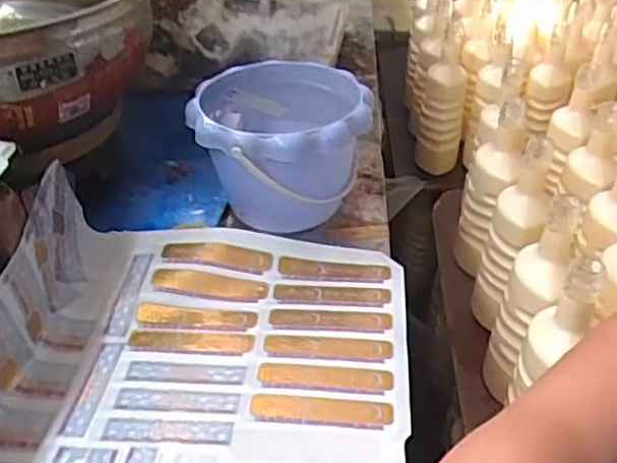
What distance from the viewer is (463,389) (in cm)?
82.0

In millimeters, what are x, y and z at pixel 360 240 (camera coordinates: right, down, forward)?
(46, 8, 588)

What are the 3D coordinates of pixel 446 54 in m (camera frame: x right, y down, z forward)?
(0.238, -0.305, 1.148)

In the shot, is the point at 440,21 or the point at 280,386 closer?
the point at 280,386

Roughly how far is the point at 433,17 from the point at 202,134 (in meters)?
0.903

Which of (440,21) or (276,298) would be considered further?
(440,21)

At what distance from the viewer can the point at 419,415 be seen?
1047 millimetres

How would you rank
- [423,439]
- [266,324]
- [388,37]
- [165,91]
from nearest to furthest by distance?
1. [266,324]
2. [165,91]
3. [423,439]
4. [388,37]

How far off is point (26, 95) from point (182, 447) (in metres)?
0.269

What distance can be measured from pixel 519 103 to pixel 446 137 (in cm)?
37.0

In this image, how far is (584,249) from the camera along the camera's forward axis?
0.817m

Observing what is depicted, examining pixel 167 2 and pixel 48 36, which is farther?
pixel 167 2

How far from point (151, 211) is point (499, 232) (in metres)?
0.418

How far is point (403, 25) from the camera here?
79.65 inches

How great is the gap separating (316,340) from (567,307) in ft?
0.797

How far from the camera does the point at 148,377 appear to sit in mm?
462

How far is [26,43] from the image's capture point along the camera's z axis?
45.3 cm

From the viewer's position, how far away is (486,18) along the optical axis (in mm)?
1231

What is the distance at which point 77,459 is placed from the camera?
1.344 ft

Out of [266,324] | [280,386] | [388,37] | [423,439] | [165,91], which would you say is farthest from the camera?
[388,37]

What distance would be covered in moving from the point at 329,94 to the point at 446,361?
1.916 feet

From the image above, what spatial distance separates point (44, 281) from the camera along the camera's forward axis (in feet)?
1.610

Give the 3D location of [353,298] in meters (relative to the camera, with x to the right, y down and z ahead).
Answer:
(0.036, 0.053, 0.530)
